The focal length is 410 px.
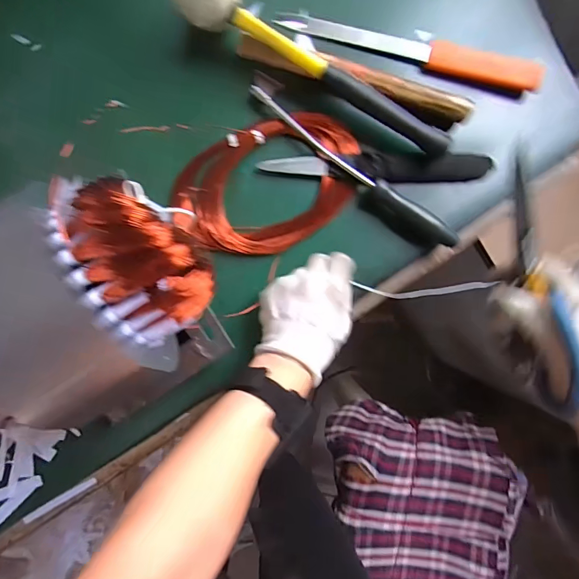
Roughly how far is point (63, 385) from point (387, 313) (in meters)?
1.134

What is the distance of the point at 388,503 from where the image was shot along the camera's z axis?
709 mm

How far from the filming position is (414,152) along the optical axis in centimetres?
40.0

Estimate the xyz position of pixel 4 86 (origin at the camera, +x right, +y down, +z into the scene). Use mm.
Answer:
(-280, -200, 402)

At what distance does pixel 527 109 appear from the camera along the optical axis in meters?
0.433

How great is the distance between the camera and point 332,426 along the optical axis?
775 mm

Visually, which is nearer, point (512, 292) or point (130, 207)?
point (130, 207)

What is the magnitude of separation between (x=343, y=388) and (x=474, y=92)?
2.312ft

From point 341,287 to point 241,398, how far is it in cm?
13.1

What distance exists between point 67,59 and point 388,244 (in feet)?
1.227

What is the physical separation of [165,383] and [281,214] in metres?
0.199

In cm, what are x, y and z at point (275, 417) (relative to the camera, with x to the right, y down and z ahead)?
(-1.1, 9.9, 31.7)

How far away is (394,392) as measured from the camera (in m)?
1.269

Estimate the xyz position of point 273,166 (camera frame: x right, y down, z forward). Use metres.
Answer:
(-0.016, -0.122, 0.405)

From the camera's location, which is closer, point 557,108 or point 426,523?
point 557,108

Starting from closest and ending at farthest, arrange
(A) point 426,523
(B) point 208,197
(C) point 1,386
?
1. (C) point 1,386
2. (B) point 208,197
3. (A) point 426,523

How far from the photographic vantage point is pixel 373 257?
1.378 feet

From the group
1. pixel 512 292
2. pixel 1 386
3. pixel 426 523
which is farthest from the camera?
pixel 426 523

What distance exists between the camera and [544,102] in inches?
16.67

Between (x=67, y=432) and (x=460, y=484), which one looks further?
(x=460, y=484)

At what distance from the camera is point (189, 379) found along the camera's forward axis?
401mm

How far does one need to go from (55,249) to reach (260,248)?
0.677 feet

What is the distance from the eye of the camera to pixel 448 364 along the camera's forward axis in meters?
1.194
